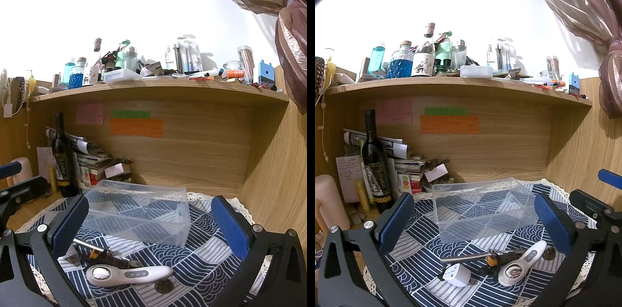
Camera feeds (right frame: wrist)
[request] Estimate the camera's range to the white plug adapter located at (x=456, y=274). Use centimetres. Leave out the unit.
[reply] 16.4
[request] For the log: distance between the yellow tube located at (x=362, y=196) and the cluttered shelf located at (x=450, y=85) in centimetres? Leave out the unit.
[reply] 38.4
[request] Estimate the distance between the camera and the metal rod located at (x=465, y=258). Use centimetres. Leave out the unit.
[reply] 22.8
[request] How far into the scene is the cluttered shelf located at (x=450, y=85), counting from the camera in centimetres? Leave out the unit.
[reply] 27.4
